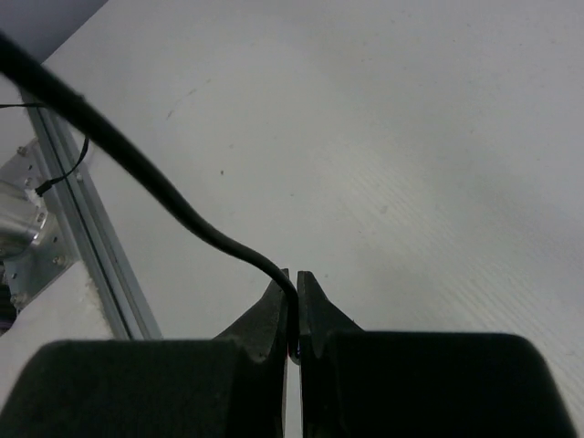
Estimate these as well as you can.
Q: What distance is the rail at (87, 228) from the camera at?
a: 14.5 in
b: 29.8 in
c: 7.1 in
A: a
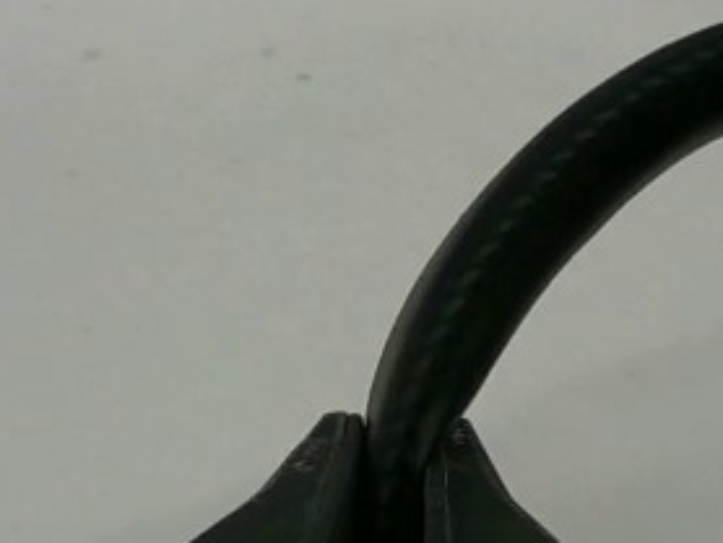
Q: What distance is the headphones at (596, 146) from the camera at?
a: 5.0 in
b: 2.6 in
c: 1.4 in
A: a
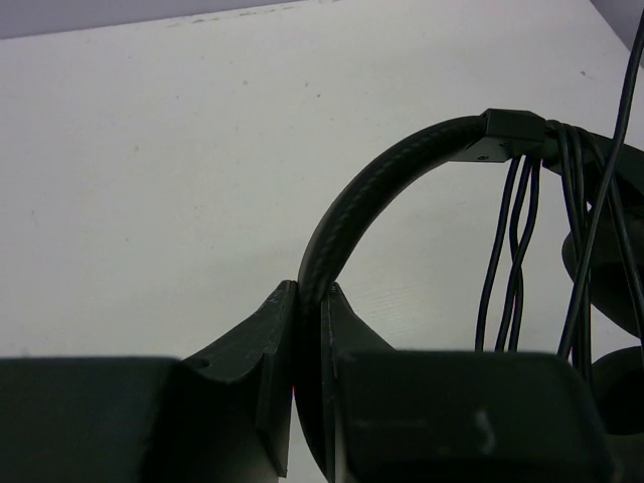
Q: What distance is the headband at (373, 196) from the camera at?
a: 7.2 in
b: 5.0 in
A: b
